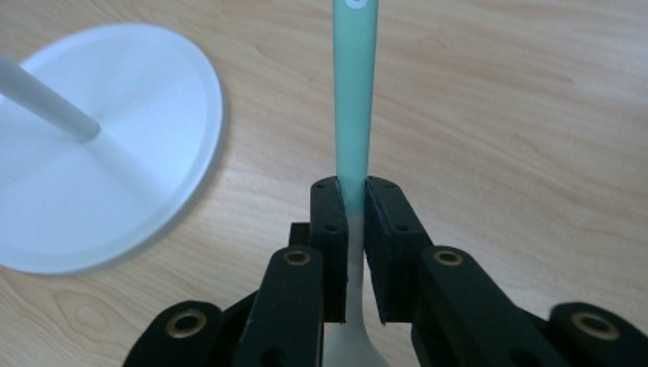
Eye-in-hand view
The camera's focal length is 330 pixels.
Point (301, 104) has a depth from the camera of 24.9 cm.
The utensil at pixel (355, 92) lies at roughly 8.4 cm from the camera.
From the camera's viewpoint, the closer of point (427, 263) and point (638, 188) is point (427, 263).
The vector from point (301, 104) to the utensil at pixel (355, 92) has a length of 17.1 cm.
